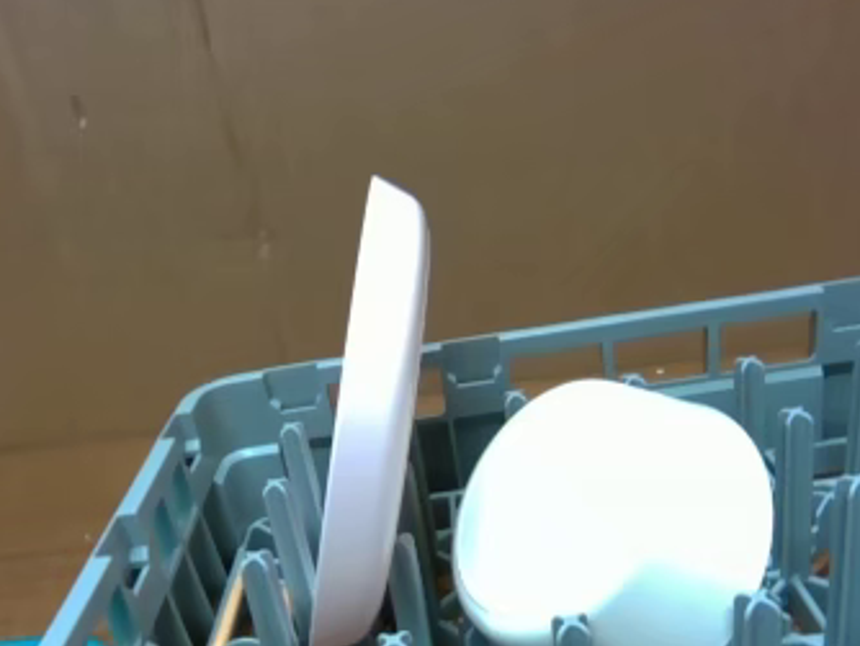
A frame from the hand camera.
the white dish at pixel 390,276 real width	2.2 centimetres
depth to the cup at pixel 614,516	26.5 centimetres
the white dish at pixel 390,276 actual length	15.5 centimetres
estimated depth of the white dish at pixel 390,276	26.1 centimetres
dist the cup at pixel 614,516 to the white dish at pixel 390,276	10.4 centimetres
